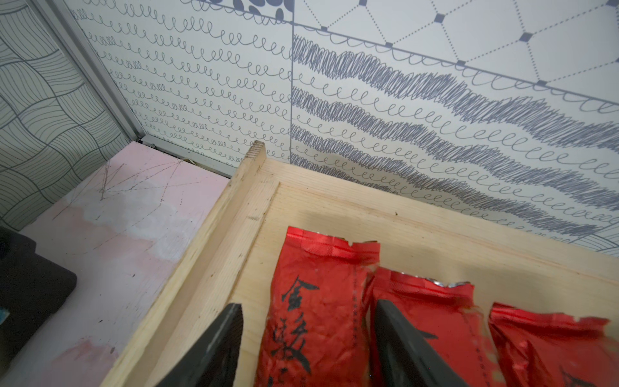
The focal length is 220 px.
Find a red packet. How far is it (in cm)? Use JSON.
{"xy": [314, 347], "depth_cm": 8.5}
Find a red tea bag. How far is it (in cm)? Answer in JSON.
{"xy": [439, 309], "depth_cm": 10.5}
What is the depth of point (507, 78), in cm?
19.7
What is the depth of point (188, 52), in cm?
30.9
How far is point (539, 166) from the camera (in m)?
0.239
